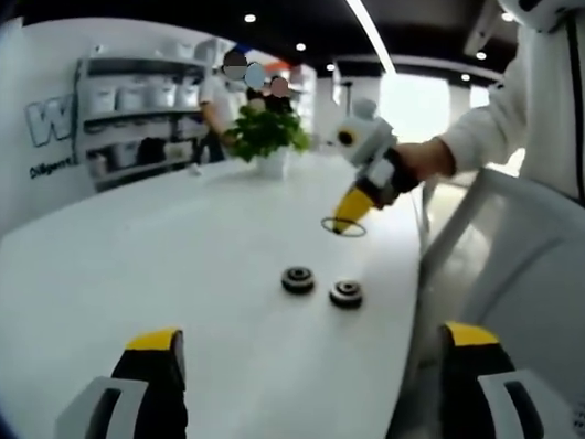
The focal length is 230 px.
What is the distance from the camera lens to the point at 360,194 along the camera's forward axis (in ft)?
0.788

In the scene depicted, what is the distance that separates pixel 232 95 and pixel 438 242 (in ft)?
5.673

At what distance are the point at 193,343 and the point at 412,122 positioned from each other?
5.318 meters

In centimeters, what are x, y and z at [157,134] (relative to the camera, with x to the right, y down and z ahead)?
(-160.2, -100.2, 230.2)

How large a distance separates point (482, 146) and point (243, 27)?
12.988 feet

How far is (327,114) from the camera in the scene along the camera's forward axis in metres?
4.794

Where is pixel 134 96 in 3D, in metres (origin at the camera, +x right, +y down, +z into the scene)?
(-1.465, -1.118, 1.563)

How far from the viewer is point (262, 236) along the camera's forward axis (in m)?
0.441

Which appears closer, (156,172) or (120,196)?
(120,196)

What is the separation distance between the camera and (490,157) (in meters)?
0.275

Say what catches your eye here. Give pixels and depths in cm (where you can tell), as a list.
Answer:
- ring (327,226)
- white mesh chair (563,295)
- potted plant (267,134): 86.1 cm

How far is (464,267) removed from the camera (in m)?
0.244

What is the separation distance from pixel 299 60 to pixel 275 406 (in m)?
5.073

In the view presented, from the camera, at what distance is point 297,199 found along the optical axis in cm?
67.5

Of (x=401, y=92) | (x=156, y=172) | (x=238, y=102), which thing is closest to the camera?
(x=238, y=102)

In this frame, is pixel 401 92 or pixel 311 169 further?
pixel 401 92

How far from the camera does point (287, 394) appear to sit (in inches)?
6.13

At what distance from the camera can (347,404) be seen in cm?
14.3
